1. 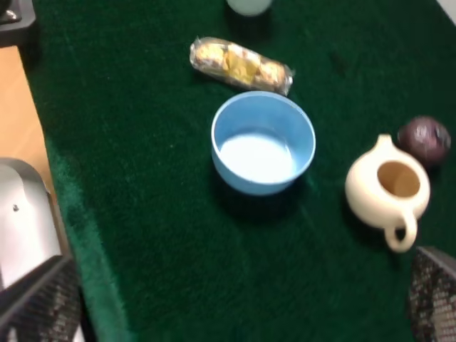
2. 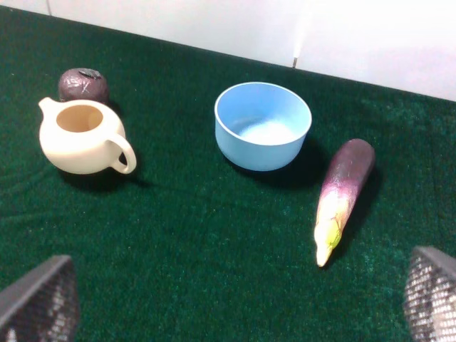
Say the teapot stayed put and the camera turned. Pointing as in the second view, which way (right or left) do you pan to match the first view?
Left
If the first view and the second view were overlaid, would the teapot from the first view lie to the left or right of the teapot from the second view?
Right
